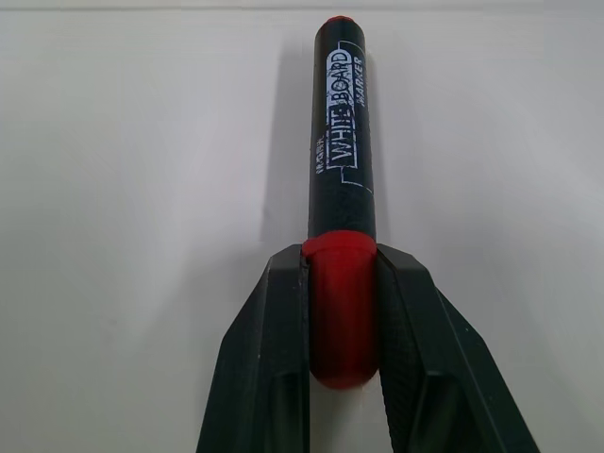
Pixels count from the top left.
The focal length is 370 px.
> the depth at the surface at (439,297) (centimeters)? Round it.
7 cm, roughly.
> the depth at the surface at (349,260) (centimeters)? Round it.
8 cm, roughly.
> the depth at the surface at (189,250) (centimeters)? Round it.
11 cm, roughly.
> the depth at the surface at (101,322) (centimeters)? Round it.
10 cm, roughly.
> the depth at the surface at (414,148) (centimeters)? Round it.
13 cm, roughly.
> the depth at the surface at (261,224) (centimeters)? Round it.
12 cm, roughly.
